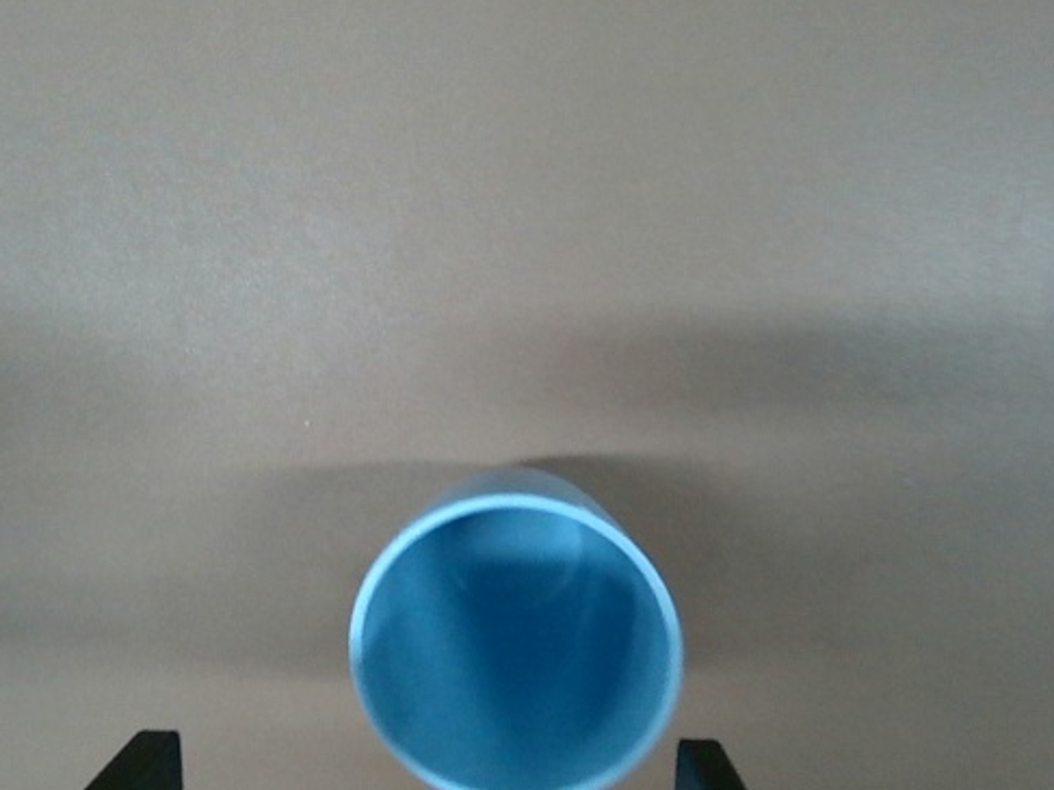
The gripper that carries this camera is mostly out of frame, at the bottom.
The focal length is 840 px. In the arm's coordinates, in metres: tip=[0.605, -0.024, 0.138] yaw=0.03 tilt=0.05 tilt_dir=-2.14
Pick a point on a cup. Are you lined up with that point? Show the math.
Cup: pixel (516, 637)
Going straight down, the gripper lands at: (464, 599)
Offset right in the image ≈ 0.019 m
Offset up in the image ≈ -0.012 m
Image right, in the arm's axes = (cos(yaw), sin(yaw)) = (cos(0.03), sin(0.03)) = (1.000, 0.030)
Image up, in the arm's axes = (-sin(yaw), cos(yaw)) = (-0.030, 1.000)
Move = offset right × image right + offset up × image up = 0.019 × (1.000, 0.030) + (-0.012) × (-0.030, 1.000) = (0.019, -0.011) m
New position = tip + move = (0.605, -0.024) + (0.019, -0.011) = (0.624, -0.035) m
Distance to move = √(0.019² + (-0.011)²) = 0.022 m
Lined up (within 0.02 m)? 0.022 ≥ 0.02, so no
